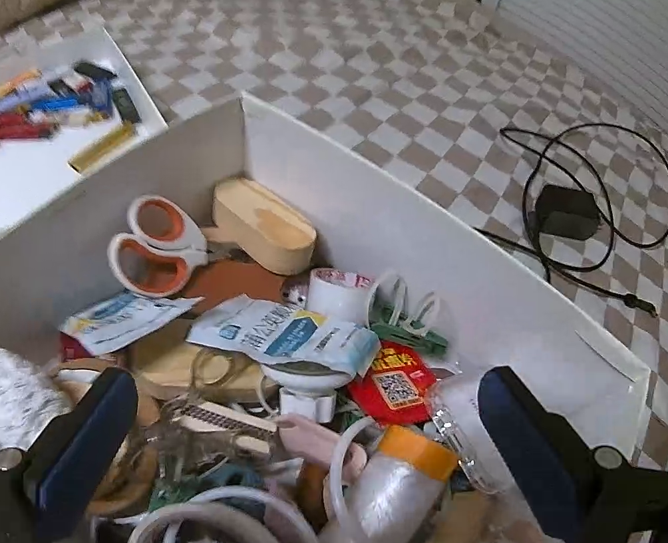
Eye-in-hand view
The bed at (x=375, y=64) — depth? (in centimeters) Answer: 51.4
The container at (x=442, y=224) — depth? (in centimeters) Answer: 21.6
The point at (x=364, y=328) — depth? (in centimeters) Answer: 24.1
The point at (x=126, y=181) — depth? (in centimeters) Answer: 21.7
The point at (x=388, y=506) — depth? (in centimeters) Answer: 17.2
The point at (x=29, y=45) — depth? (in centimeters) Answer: 44.9
